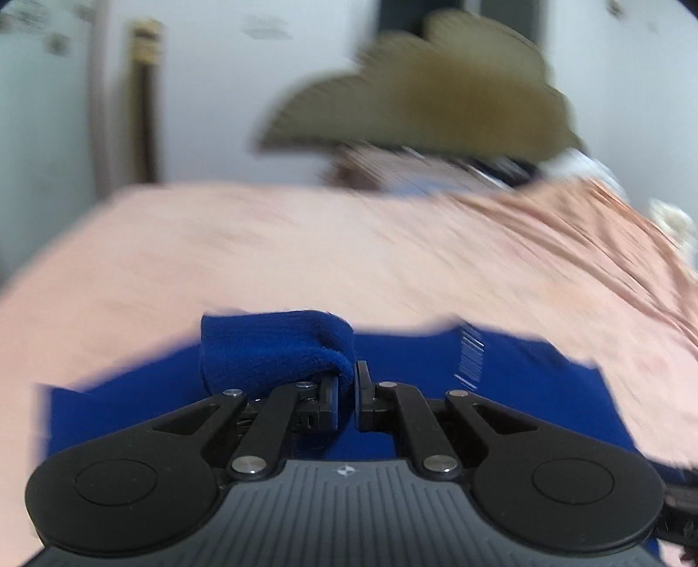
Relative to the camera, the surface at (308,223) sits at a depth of 523 millimetres.
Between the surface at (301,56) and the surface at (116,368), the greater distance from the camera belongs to the surface at (301,56).
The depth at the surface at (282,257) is 425 millimetres.
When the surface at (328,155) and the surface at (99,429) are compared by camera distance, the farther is the surface at (328,155).
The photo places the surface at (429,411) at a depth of 84 millimetres.
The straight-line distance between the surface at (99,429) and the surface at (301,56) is 1408 millimetres.
